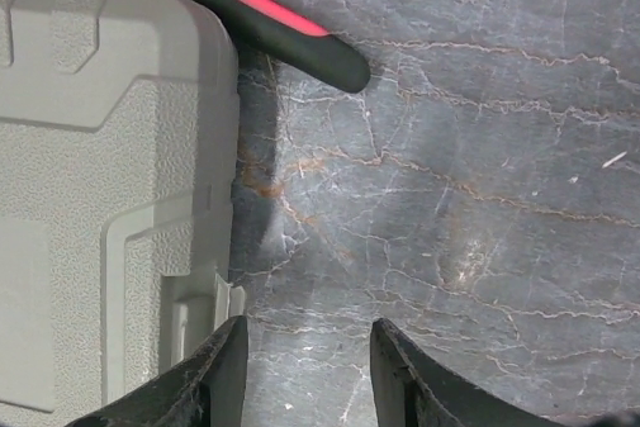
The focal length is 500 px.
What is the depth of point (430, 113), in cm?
16.5
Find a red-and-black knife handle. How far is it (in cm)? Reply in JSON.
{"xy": [264, 24], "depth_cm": 15.6}
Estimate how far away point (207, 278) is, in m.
0.163
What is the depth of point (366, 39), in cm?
16.3
